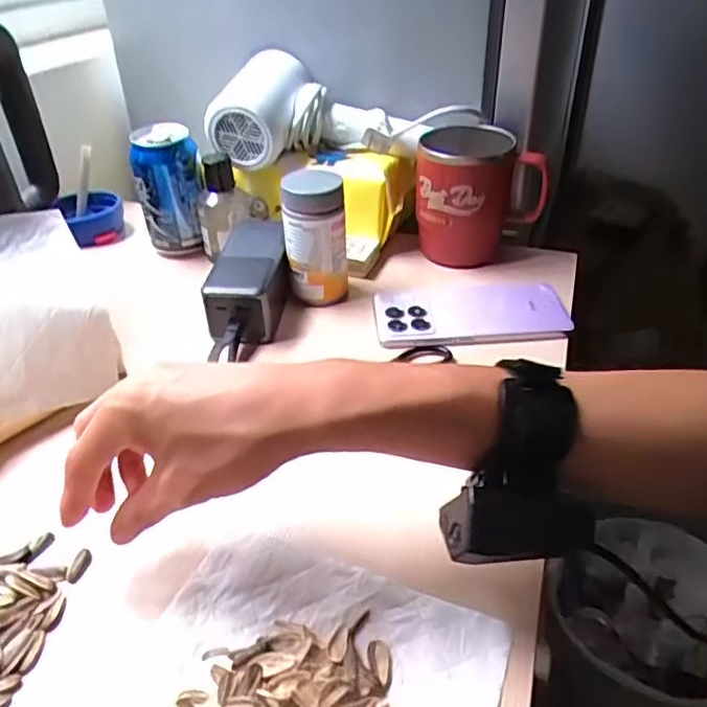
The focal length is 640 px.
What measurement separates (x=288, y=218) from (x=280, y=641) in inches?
12.99

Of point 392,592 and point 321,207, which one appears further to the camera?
point 321,207

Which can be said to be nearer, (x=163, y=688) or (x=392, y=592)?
(x=163, y=688)

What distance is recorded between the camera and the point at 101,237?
0.680 m

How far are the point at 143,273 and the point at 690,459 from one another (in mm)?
521

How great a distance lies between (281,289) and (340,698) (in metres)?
0.333

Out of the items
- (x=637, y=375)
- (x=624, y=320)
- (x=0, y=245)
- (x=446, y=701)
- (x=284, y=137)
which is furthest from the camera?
(x=624, y=320)

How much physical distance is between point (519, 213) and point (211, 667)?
47.9cm

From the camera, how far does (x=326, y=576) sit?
0.344 metres

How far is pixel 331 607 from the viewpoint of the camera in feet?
1.084

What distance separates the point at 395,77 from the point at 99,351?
0.425m

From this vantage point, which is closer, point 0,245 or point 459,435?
point 459,435

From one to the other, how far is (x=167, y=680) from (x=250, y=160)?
451mm

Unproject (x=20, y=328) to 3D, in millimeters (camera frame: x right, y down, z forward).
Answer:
(-221, -16, 424)

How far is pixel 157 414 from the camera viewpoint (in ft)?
0.932

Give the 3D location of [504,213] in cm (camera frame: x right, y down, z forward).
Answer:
(14.3, -13.2, 60.5)

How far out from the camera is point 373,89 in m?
0.735

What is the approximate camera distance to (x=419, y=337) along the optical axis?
0.510 metres

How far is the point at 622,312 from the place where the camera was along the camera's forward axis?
1.432 meters

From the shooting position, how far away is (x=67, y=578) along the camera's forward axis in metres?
0.349

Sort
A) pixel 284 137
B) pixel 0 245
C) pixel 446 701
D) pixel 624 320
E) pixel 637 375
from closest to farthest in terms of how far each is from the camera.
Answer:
pixel 446 701 → pixel 637 375 → pixel 0 245 → pixel 284 137 → pixel 624 320

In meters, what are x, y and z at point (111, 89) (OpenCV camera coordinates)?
(-0.275, -0.300, 0.726)

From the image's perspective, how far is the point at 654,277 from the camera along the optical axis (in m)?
1.379
